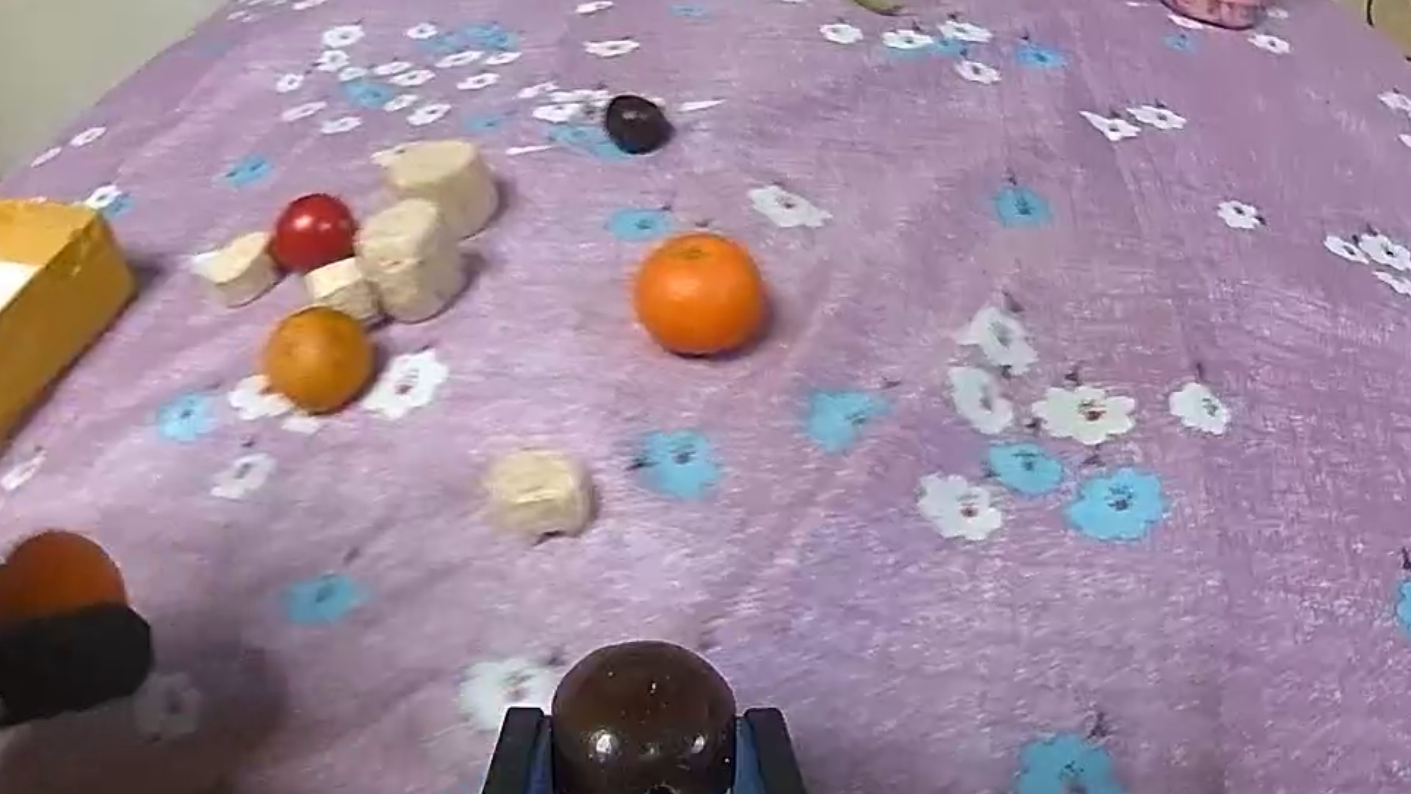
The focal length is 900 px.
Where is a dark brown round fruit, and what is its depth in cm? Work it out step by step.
Pixel: (644, 730)
Edges: (553, 739), (734, 721)
Apparent size = sqrt((734 - 553)^2 + (739 - 721)^2) = 182 px
Real size ≈ 2.4 cm
Distance from the camera = focal length * real size / apparent size = 900 * 2.4 / 182 = 11.9 cm
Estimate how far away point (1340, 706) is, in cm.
14.9
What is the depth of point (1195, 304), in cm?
23.6
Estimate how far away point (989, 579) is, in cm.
18.7
